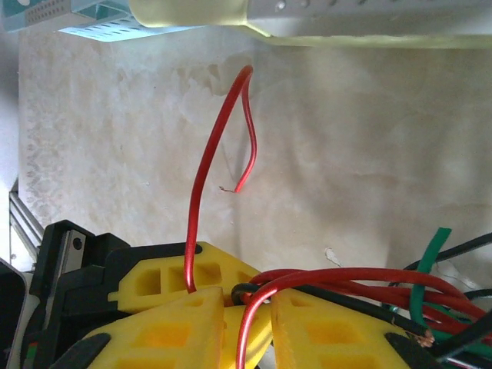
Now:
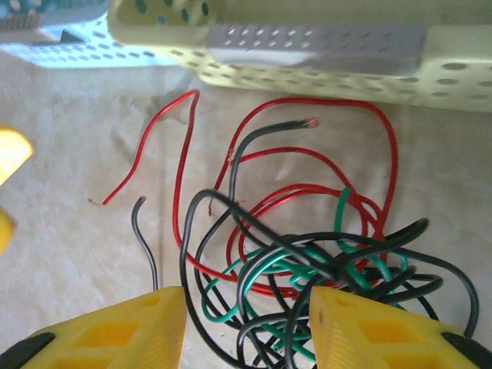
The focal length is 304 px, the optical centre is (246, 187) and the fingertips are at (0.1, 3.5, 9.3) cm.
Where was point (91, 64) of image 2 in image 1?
[145, 34]
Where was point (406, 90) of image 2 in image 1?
out of view
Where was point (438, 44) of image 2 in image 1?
out of view
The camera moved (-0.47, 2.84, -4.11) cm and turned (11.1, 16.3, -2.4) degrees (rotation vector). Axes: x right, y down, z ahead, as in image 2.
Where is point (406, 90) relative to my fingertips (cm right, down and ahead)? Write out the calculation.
Same point in image 1: out of view, so can't triangulate
Depth by eye ≈ 14.4 cm
Right of the camera ≈ 7.7 cm
Down from the camera ≈ -4.7 cm
From the fingertips = (right, down, depth) - fingertips = (7.7, -4.7, 14.4) - (0.1, 3.5, 9.3) = (7.6, -8.2, 5.1) cm
Between the fingers? no
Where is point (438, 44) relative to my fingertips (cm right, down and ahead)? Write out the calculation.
Same point in image 1: out of view, so can't triangulate
Depth by eye ≈ 8.8 cm
Right of the camera ≈ 5.7 cm
Down from the camera ≈ -4.2 cm
From the fingertips = (right, down, depth) - fingertips = (5.7, -4.2, 8.8) - (0.1, 3.5, 9.3) = (5.6, -7.7, -0.5) cm
Between the fingers? no
